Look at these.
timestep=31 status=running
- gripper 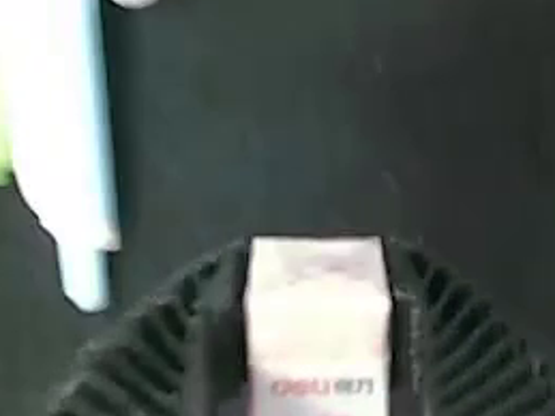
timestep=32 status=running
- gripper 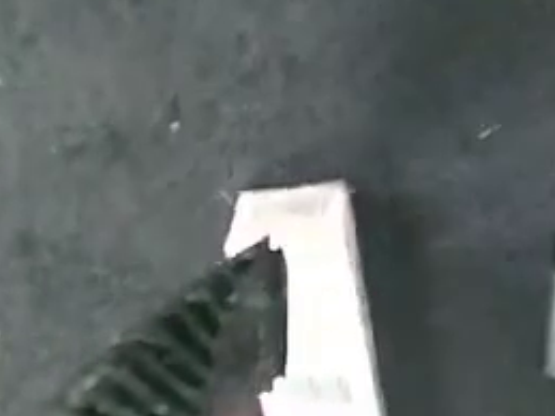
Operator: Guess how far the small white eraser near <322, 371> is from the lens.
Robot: 14.0 cm.
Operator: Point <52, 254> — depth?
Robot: 15.2 cm.
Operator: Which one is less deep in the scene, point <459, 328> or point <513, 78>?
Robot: Point <513, 78>.
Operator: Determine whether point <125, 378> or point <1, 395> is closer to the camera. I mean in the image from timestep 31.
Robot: Point <125, 378>.
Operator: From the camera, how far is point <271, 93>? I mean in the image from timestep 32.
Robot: 13.4 cm.
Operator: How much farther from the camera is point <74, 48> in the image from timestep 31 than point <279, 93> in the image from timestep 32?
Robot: 3.0 cm.
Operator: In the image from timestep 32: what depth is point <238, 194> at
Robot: 14.3 cm.
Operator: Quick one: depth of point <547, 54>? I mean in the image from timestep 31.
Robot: 17.6 cm.
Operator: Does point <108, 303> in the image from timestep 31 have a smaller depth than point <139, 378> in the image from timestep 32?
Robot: No.
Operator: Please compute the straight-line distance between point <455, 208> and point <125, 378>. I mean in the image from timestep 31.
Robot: 8.9 cm.
